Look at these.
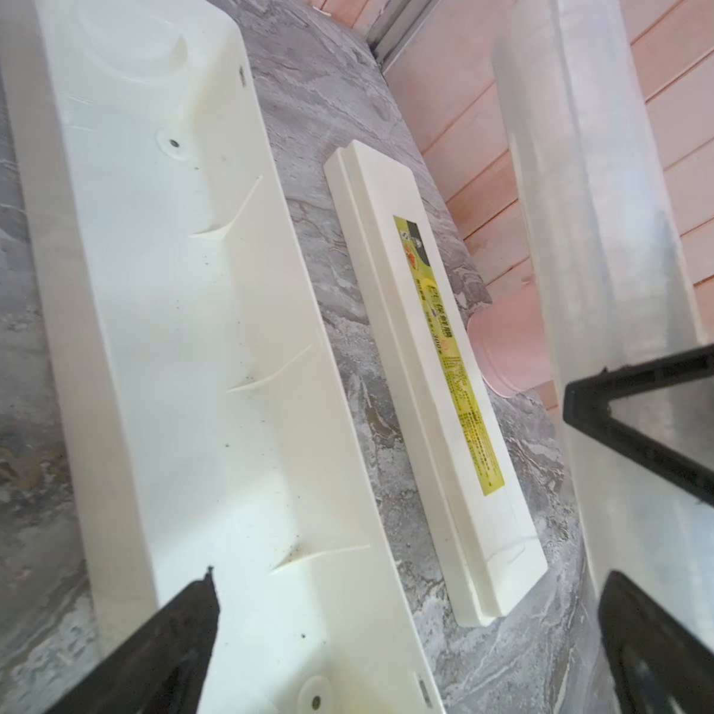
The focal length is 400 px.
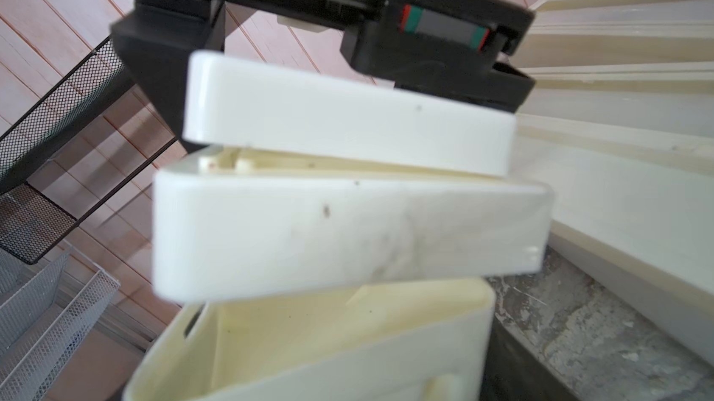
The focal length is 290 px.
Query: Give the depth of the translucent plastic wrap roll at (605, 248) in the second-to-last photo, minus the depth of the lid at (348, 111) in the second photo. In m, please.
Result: 0.113 metres.
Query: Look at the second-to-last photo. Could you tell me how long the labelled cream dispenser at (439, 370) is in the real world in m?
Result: 0.329 metres.
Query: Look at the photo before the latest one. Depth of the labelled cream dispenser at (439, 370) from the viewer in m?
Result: 0.285 metres.
